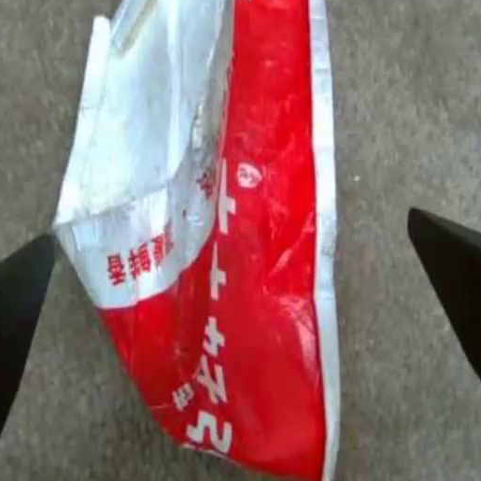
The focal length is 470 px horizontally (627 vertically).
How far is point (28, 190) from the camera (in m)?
0.17
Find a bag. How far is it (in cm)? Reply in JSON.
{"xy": [194, 225], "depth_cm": 14.1}
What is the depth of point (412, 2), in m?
0.23
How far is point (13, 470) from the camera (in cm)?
14.2
